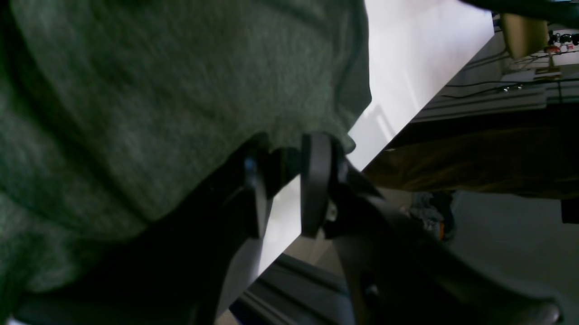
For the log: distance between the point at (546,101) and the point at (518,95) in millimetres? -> 57 millimetres or so.
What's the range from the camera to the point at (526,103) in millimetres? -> The depth is 615 millimetres.
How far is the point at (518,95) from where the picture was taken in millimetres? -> I'd estimate 625 millimetres.
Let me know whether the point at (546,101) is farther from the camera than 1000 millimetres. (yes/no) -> No.
